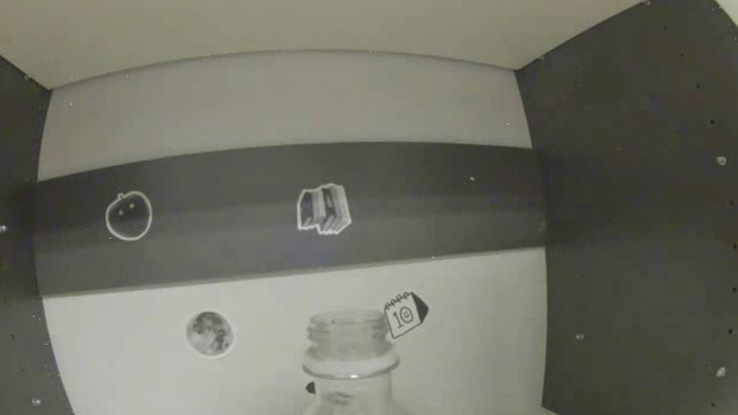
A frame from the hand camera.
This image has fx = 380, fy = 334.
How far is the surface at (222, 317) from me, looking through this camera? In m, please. Around 0.275 metres.
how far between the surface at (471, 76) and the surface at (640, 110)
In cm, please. Close to 18.7 centimetres.
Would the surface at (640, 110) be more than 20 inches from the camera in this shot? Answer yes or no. no
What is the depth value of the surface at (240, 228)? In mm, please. Maybe 290 millimetres.
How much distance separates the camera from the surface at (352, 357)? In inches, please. I'd say 4.0 inches.
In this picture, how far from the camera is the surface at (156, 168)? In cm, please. The depth is 28.1 centimetres.
